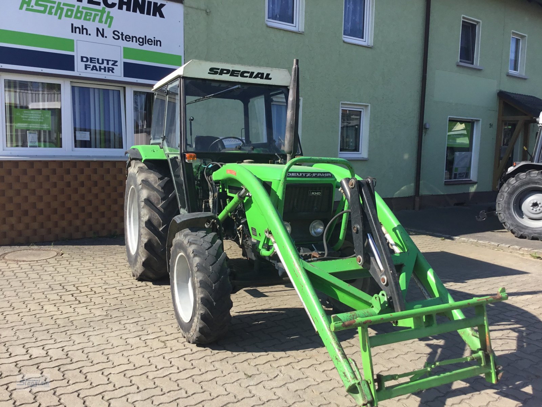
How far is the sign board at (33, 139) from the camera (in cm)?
666.6
